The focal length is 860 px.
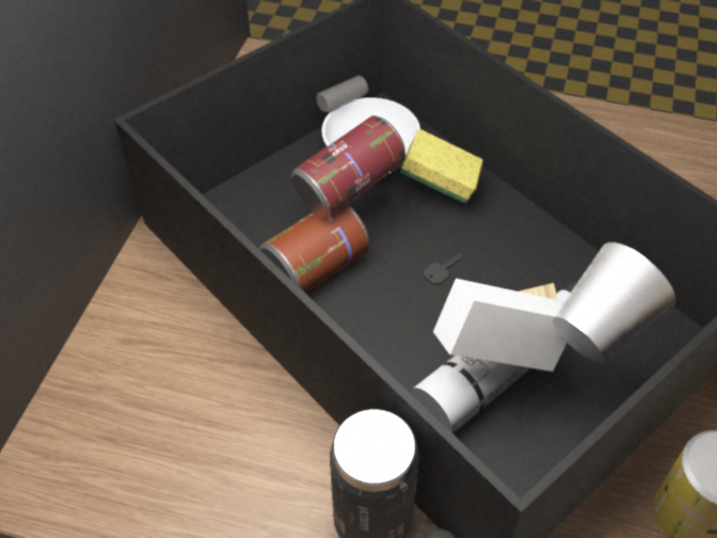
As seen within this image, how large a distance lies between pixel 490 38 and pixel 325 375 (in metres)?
1.795

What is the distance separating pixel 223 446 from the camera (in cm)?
88.9

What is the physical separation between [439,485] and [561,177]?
43.6cm

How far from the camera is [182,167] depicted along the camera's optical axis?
1.056 meters

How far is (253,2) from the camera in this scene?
2.537m

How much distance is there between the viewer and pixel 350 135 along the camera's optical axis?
96.9cm

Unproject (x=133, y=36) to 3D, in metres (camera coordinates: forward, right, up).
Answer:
(0.974, -0.251, 0.260)

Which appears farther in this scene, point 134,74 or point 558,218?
point 558,218

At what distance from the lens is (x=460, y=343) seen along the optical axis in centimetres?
80.0

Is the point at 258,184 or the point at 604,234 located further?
the point at 258,184

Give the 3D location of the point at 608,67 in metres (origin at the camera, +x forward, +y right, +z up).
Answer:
(2.348, 0.687, 0.552)

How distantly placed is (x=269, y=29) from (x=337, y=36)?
56.10 inches

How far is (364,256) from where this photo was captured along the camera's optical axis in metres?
1.044

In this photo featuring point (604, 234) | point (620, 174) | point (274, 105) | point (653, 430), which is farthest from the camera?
point (274, 105)

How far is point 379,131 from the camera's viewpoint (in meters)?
0.966

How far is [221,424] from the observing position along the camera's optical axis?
0.905 m

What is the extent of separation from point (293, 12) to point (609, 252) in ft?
6.267
